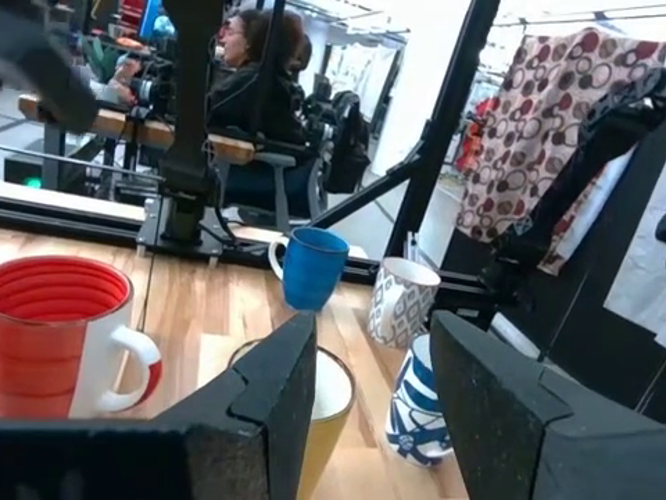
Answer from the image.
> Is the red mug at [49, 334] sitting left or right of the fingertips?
Left, that's it.
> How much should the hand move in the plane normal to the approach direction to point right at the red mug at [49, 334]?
Move 17.3 centimetres left and 7.2 centimetres down.
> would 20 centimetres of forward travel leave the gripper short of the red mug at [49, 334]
No
